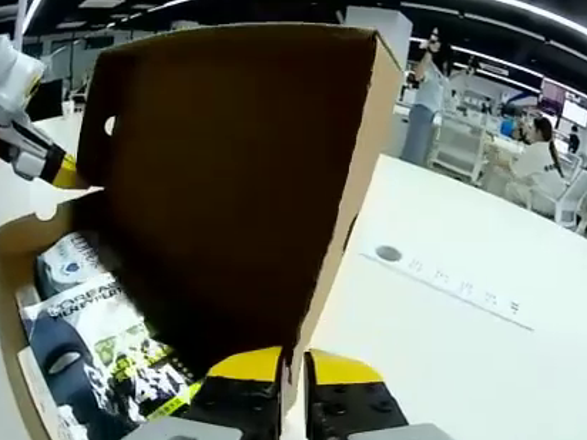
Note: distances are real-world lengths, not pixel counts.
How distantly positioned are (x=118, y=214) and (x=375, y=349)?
11.66 inches

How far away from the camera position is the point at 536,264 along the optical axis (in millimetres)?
446

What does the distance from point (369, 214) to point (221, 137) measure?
0.399 metres

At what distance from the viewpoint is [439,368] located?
0.819ft

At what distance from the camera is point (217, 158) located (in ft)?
0.658

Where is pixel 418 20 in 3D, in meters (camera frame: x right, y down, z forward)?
(2.393, -3.794, 4.476)

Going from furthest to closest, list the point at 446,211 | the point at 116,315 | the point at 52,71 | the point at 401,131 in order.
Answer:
1. the point at 52,71
2. the point at 401,131
3. the point at 446,211
4. the point at 116,315

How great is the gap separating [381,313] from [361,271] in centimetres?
7.9

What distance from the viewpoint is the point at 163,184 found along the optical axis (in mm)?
235

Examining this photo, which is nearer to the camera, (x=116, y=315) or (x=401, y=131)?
(x=116, y=315)

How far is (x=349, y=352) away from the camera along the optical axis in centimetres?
26.6

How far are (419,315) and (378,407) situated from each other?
0.942ft

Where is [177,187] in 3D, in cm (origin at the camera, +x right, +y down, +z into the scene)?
(-9.2, -2.5, 22.6)

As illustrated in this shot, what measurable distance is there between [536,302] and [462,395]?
0.253 m

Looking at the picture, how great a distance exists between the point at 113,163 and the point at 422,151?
3127 mm

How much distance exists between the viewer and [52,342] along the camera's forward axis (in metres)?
0.141

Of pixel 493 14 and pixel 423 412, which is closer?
pixel 423 412

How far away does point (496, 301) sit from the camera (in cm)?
34.7

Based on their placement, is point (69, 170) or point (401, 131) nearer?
point (69, 170)

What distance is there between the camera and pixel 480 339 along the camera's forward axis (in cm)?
28.3

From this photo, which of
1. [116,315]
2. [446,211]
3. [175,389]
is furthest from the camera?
[446,211]

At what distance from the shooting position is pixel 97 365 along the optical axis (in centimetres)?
14.2

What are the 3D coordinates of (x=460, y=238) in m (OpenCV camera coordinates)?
(0.313, 0.037, 0.503)
